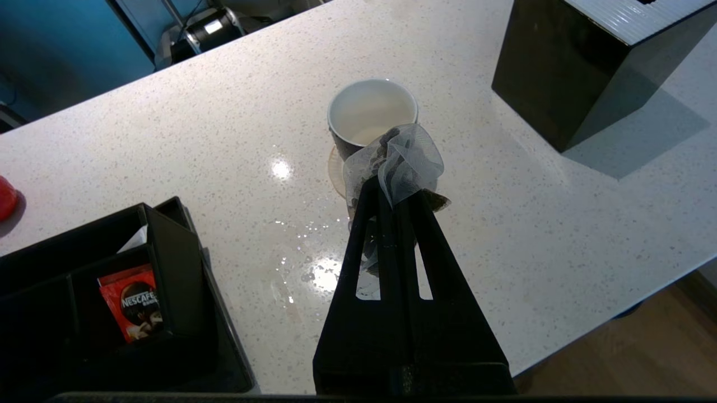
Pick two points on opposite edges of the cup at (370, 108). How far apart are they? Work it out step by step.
Physical size ≈ 9.0 cm
Edge pixels: (330, 130), (407, 90)
Size in pixels = √((407 − 330)² + (130 − 90)²) = 87 px
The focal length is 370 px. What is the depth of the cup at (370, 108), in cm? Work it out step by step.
Depth = focal length × physical size / size in pixels = 370 × 9.0 / 87 = 38.3 cm
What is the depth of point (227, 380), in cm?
34.7
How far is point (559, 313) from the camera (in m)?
0.351
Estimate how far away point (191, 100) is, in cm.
52.8
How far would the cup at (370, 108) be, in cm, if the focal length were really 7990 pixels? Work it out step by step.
Depth = focal length × physical size / size in pixels = 7990 × 9.0 / 87 = 826.6 cm
